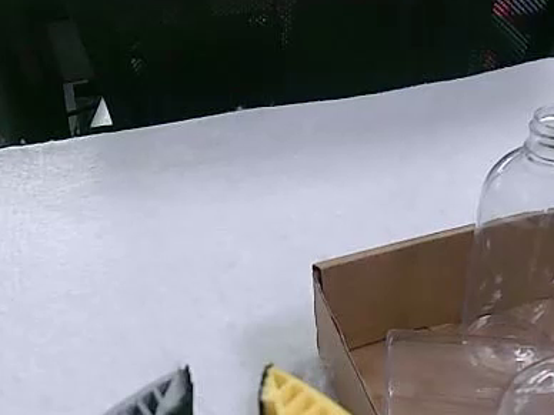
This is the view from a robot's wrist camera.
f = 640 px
In this image, pixel <52, 163> is behind pixel <360, 236> by roughly 0.088 m.
From the lens, pixel <466, 216> is about 0.348 m away.
Looking through the camera, pixel <461, 32> is about 0.598 m away.
Pixel <67, 159> appears at a camera distance of 0.433 m.
